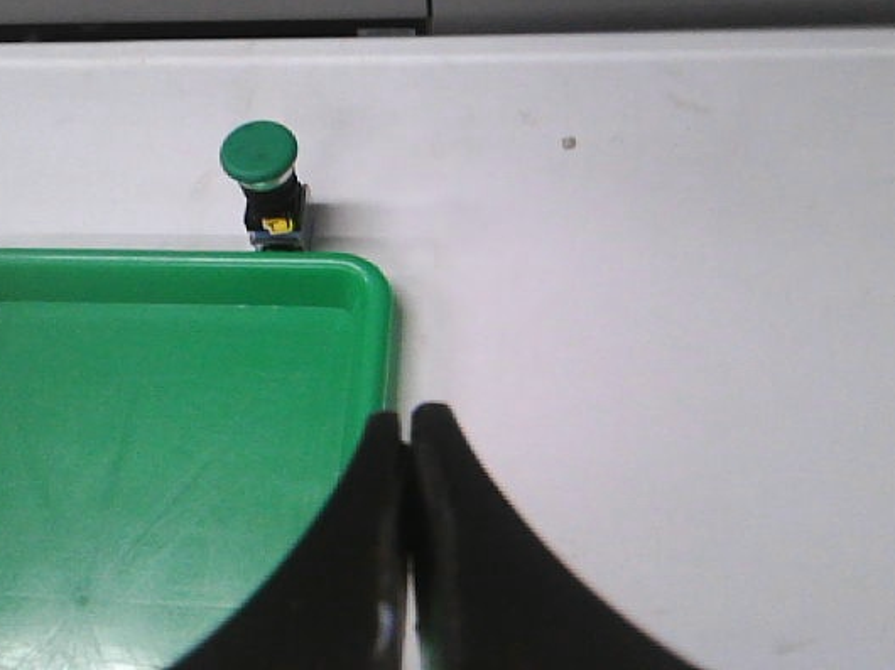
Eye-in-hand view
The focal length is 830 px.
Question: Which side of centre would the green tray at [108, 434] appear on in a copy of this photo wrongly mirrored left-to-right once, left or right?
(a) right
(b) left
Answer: (a)

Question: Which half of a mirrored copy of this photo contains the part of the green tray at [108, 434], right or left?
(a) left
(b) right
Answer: (b)

